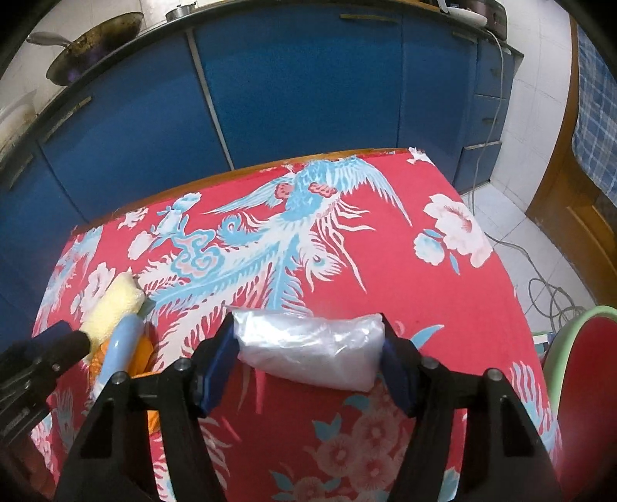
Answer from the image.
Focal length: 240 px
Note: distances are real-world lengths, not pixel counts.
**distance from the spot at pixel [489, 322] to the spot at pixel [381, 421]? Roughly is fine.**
9 centimetres

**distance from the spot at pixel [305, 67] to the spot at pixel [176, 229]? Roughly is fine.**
41 centimetres

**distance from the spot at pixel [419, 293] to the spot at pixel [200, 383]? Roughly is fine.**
12 centimetres

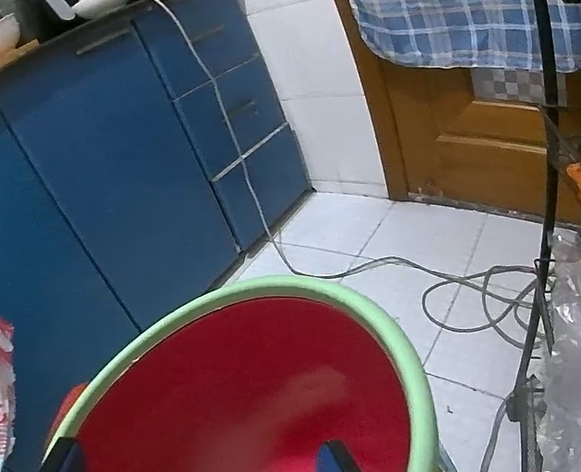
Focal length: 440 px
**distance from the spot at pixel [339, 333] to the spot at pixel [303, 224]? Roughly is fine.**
111 centimetres

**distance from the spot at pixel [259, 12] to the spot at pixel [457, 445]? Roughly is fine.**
120 centimetres

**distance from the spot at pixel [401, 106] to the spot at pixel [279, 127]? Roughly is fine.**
40 centimetres

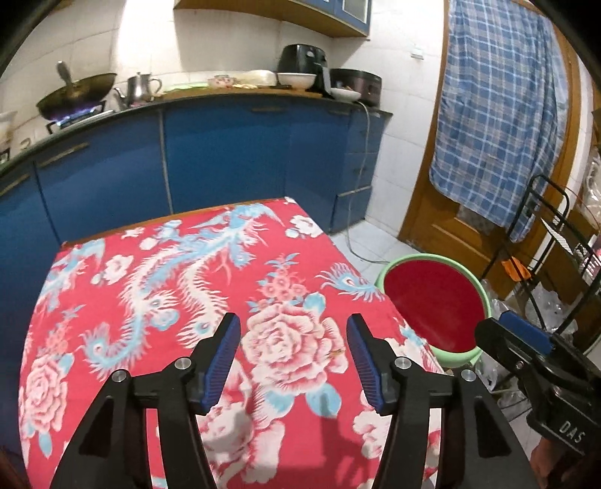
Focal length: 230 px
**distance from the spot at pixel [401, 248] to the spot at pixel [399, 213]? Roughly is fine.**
23 centimetres

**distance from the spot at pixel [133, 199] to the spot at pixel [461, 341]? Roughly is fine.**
89 centimetres

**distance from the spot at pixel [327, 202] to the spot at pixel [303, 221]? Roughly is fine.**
80 centimetres

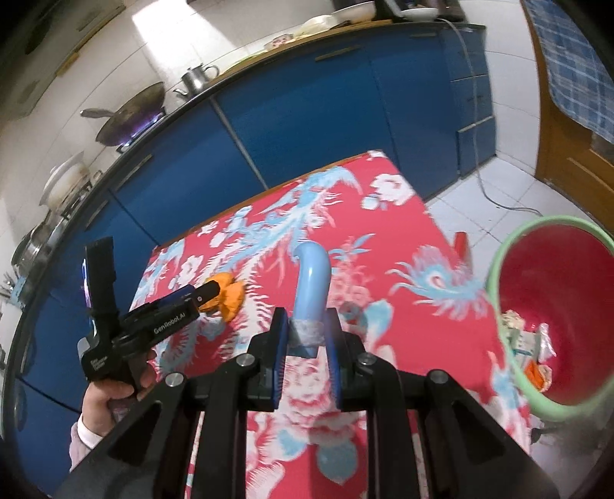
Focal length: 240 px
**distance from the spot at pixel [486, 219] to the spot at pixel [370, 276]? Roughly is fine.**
92 centimetres

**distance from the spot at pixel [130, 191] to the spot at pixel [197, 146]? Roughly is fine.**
23 centimetres

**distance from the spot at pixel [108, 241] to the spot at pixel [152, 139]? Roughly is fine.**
48 centimetres

